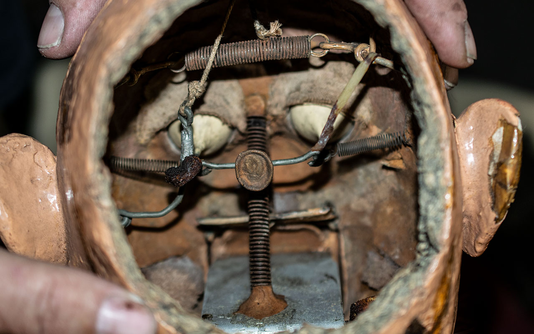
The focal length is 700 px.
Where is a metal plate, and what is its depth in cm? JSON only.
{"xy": [288, 282], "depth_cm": 33.6}
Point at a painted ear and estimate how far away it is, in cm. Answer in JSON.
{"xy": [487, 168], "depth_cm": 27.8}
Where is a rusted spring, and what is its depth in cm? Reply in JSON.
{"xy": [258, 210], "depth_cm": 33.2}
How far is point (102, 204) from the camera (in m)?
0.245
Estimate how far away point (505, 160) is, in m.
0.276
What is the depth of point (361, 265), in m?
0.350
